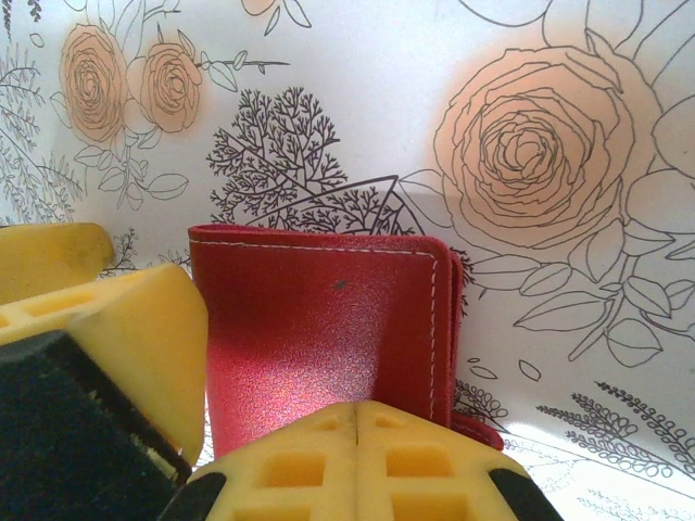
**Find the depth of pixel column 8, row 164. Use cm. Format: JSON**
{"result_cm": 19.1}

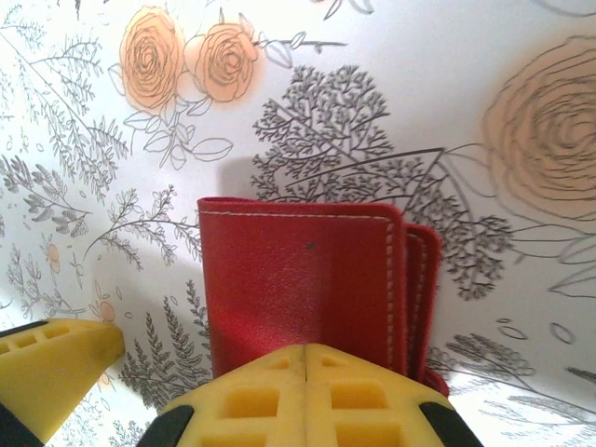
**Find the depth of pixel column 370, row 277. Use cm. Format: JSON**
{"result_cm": 8.8}

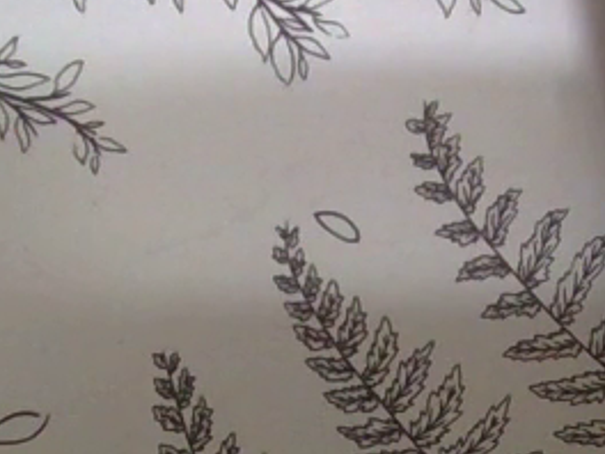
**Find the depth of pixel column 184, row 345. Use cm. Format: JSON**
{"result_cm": 9.5}

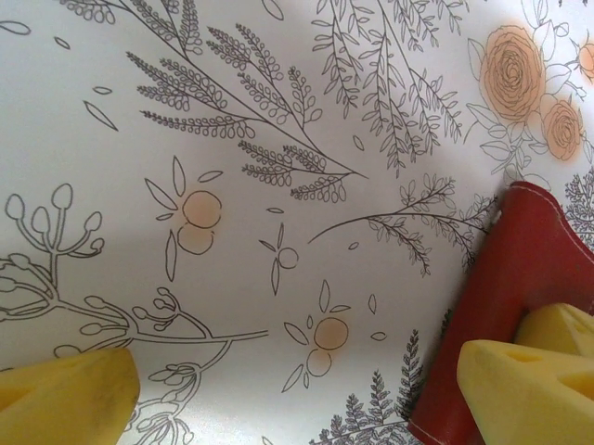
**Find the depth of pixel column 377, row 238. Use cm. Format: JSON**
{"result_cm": 12.5}

